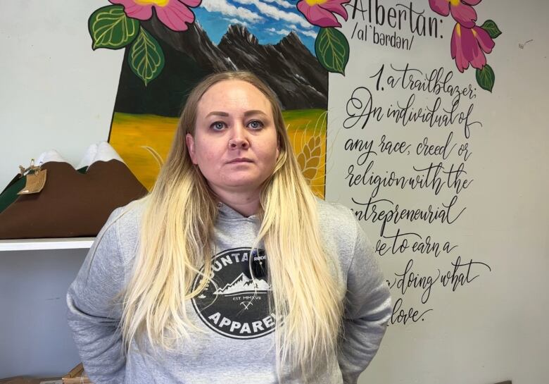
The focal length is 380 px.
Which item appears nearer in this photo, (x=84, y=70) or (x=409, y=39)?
(x=84, y=70)

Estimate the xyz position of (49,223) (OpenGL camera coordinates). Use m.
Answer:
(-0.56, -0.08, -0.95)

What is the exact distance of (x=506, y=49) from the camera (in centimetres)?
184

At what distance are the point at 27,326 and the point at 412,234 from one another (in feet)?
4.86

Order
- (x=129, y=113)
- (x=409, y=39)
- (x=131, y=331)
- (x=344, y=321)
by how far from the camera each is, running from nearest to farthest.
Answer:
(x=131, y=331)
(x=344, y=321)
(x=129, y=113)
(x=409, y=39)

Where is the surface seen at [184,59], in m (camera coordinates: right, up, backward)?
(-0.31, 0.46, -1.32)

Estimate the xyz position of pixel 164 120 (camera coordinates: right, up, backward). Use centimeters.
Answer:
(-38, 24, -130)

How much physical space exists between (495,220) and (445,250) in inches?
12.8

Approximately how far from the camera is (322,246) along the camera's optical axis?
2.91ft

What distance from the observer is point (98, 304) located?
0.85m

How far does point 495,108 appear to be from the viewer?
1.82 m

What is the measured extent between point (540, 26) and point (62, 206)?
90.2 inches

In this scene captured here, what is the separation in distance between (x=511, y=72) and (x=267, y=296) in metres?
1.76

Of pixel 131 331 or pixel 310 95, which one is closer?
pixel 131 331

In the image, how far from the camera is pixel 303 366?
801 millimetres

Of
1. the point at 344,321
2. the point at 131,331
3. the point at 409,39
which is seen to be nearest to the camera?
the point at 131,331

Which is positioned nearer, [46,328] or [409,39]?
[46,328]

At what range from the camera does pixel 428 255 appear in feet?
5.56

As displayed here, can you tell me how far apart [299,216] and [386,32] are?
112 centimetres

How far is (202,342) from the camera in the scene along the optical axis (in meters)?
0.76

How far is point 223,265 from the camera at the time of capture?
0.83 m

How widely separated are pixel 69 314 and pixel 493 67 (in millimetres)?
1986

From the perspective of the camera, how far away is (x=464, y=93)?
1.75 meters
